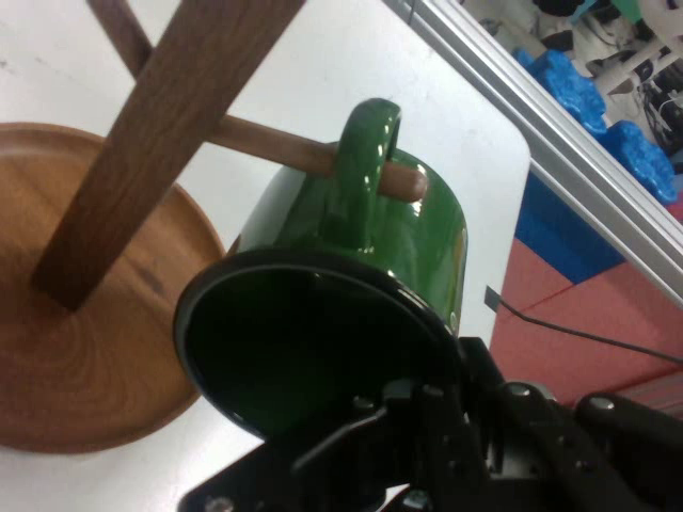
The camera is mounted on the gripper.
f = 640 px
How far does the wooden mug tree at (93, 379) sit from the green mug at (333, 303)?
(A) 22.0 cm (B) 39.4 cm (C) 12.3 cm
(C) 12.3 cm
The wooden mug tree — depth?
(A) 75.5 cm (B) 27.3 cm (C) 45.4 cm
(B) 27.3 cm
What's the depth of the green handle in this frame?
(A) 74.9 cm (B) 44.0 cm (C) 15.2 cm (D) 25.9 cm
(C) 15.2 cm
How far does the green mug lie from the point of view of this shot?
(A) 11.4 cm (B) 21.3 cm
(B) 21.3 cm
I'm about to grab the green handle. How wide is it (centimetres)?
1.1 cm
